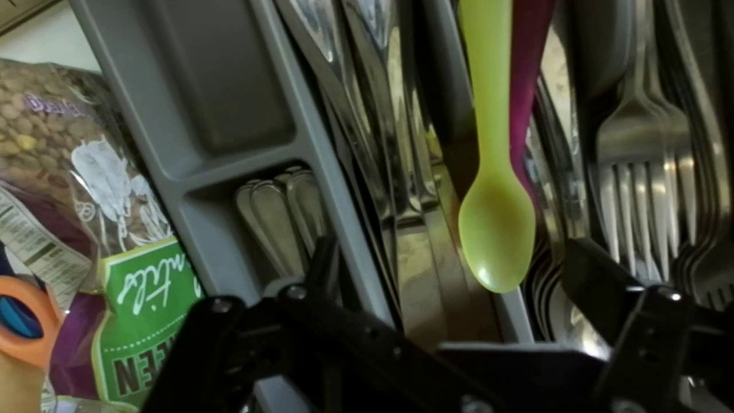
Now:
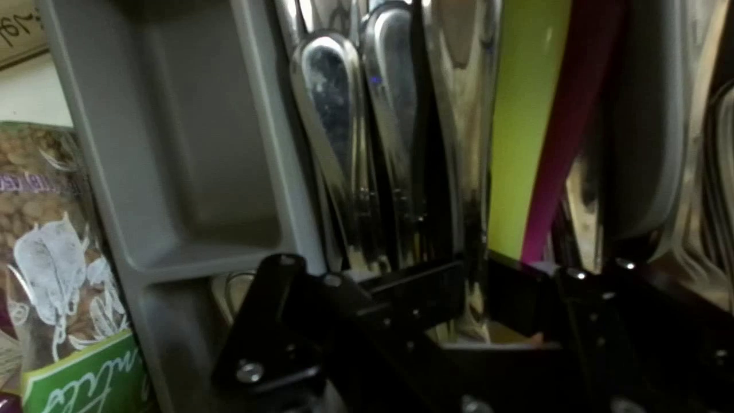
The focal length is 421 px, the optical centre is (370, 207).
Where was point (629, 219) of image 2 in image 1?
[595, 73]
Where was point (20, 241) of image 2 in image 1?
[74, 153]
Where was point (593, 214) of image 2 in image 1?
[564, 75]
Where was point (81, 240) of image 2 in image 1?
[120, 158]
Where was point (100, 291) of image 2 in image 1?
[144, 202]
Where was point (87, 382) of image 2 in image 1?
[151, 273]
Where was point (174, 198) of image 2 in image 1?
[190, 124]
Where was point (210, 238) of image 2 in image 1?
[230, 153]
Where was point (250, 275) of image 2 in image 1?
[270, 184]
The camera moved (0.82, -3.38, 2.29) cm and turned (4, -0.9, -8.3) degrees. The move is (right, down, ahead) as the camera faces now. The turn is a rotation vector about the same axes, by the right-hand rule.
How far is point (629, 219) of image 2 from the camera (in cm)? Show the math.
In image 1: (595, 73)
Lens distortion: small
Corrected for the turn = (595, 73) rotated by (-4, 0.9, 8.3) degrees = (614, 137)
Shift in y = 137 - 219 = -82 px
Pixels from centre = 137 - 207 = -70 px
Depth = (focal length · move down - pixels from centre · move ahead) / shift = (421 · (-3.38) - (-70) · 2.29) / (-82) = (-1422.98 - (-160.3)) / (-82) = -1262.68 / (-82) = 15.4 cm
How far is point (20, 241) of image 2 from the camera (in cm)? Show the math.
In image 1: (74, 153)
Lens distortion: small
Corrected for the turn = (74, 153) rotated by (-4, 0.9, 8.3) degrees = (95, 142)
Shift in y = 142 - 241 = -99 px
Pixels from centre = 142 - 207 = -65 px
Depth = (focal length · move down - pixels from centre · move ahead) / shift = (421 · (-3.38) - (-65) · 2.29) / (-99) = (-1422.98 - (-148.85)) / (-99) = -1274.13 / (-99) = 12.9 cm
